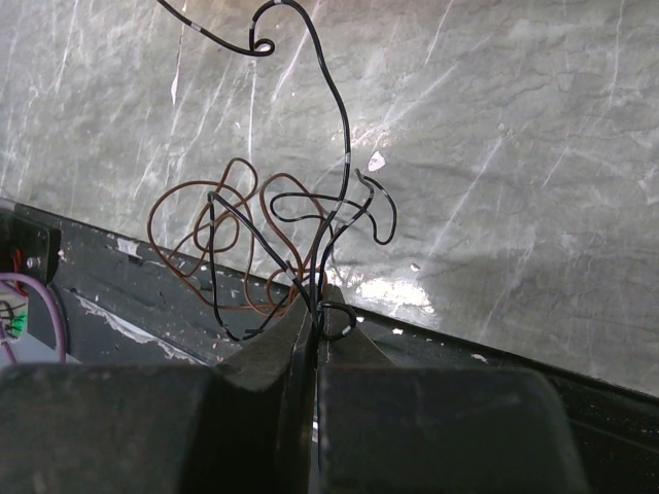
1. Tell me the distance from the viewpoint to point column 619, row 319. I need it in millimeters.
144 mm
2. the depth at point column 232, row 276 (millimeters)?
254 mm
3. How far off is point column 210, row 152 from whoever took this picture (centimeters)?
26.7 cm
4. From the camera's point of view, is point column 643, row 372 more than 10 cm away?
yes
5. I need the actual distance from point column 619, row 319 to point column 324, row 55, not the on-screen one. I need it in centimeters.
18.3 cm
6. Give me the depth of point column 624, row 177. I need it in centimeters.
14.3 cm
